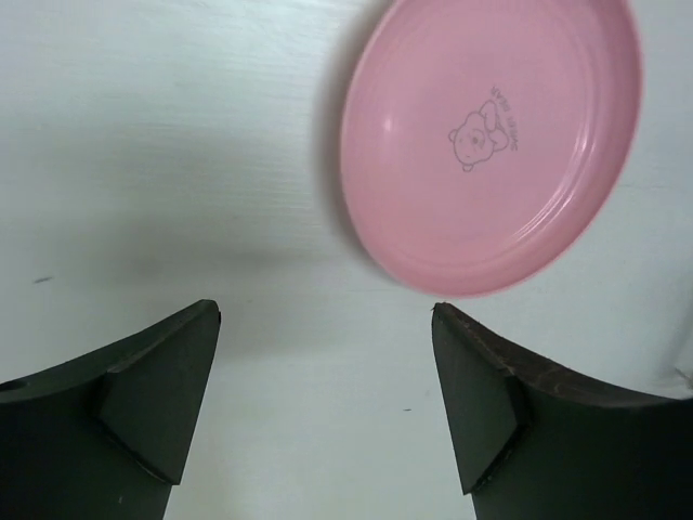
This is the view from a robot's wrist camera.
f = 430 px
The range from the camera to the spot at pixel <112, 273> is 9 inches.
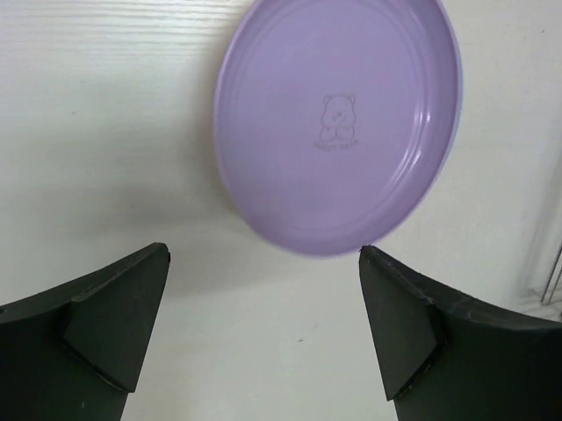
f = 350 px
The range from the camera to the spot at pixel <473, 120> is 12 inches.
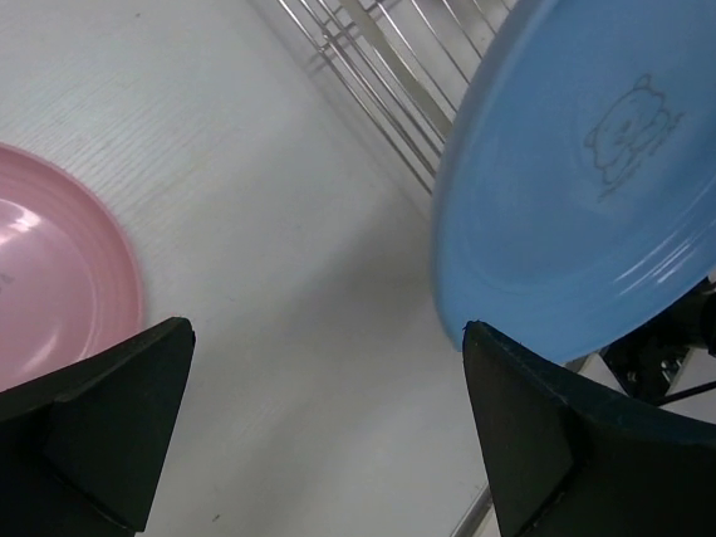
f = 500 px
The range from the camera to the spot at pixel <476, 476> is 18 inches.
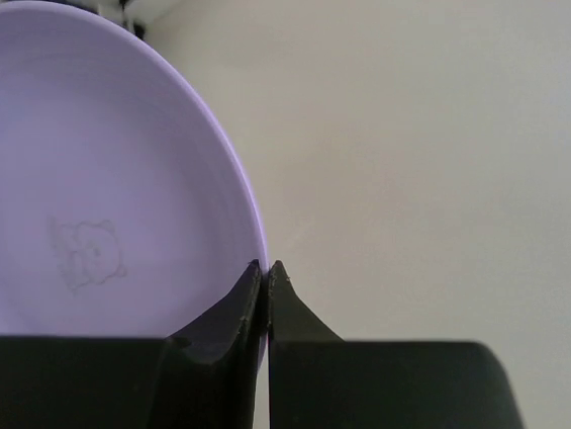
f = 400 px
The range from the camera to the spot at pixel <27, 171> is 8 inches.
